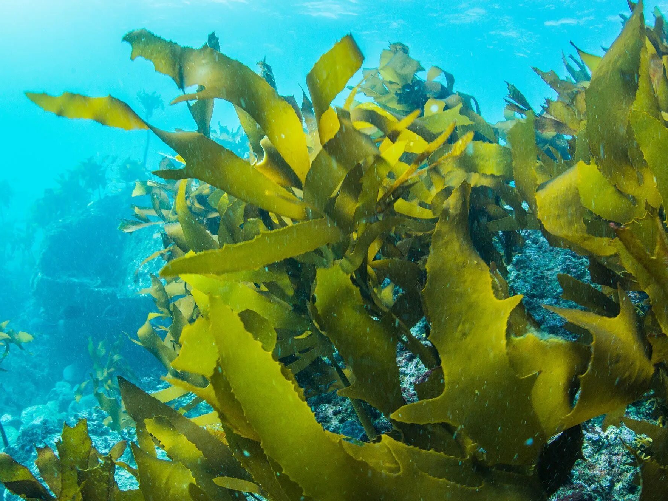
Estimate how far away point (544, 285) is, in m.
1.020
